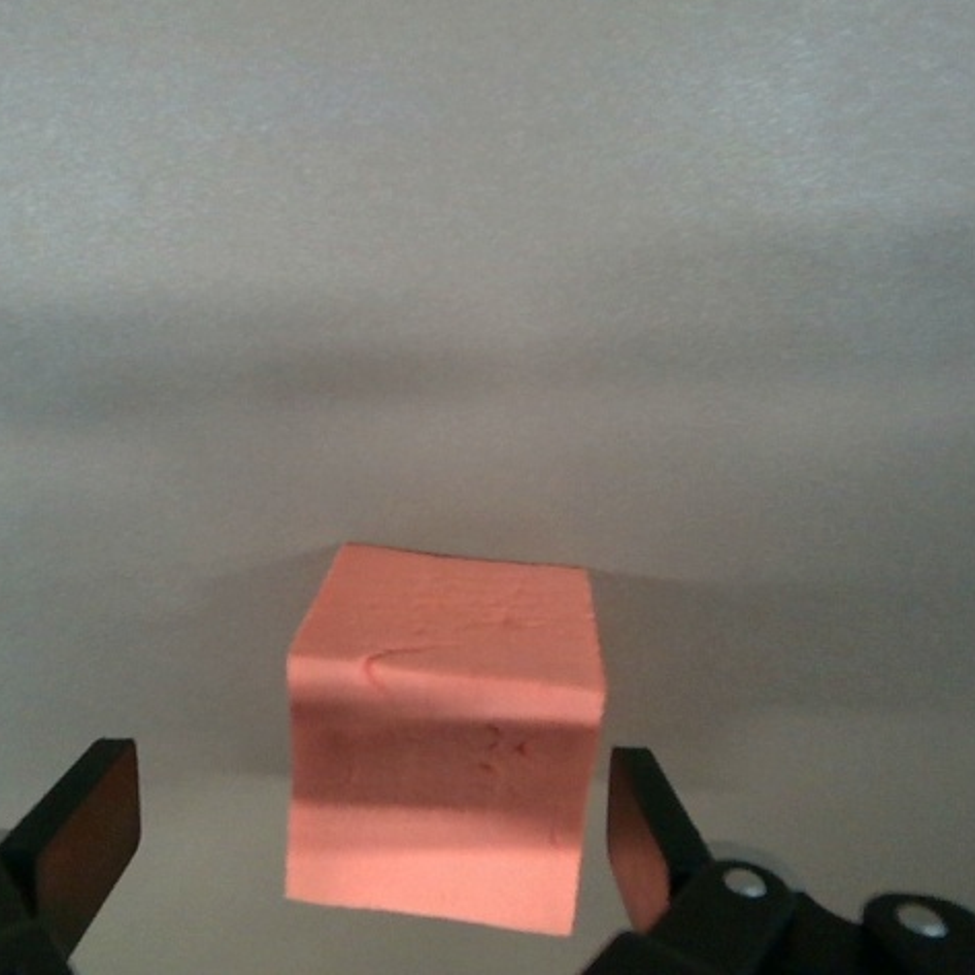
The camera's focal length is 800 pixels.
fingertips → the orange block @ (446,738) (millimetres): 25
